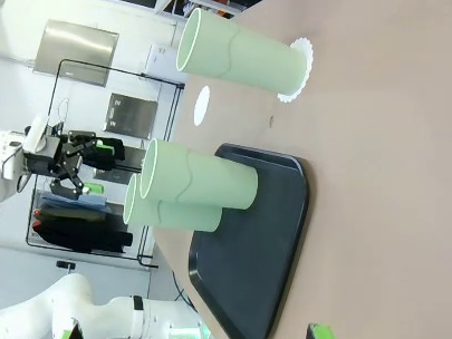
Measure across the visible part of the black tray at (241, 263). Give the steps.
Real span ≈ 26.5 cm
Edge pixels: (223, 327), (271, 151)
Span in pixels = √((271 - 223)² + (327 - 151)²) = 182 px
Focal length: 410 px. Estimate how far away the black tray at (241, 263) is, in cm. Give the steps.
Distance = focal length × real span / span in pixels = 410 × 26.5 / 182 = 59.7 cm
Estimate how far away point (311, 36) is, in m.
0.489
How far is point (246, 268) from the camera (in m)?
0.576
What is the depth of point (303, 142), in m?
0.482
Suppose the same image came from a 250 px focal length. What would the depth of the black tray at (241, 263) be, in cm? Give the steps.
Distance = focal length × real span / span in pixels = 250 × 26.5 / 182 = 36.4 cm
